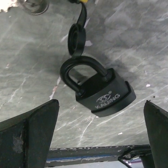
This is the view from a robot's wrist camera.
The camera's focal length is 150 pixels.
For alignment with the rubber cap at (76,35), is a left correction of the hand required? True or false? true
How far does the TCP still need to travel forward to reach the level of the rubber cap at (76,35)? Around 10 millimetres to go.
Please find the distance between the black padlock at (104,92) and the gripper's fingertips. 13 millimetres in a straight line.
